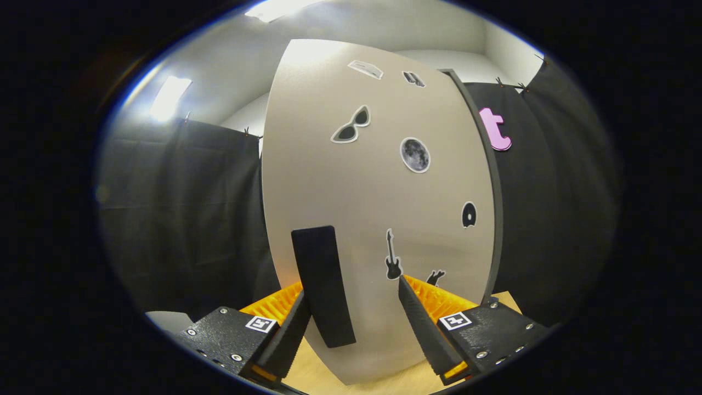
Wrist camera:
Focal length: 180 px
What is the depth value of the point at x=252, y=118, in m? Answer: 1.44 meters
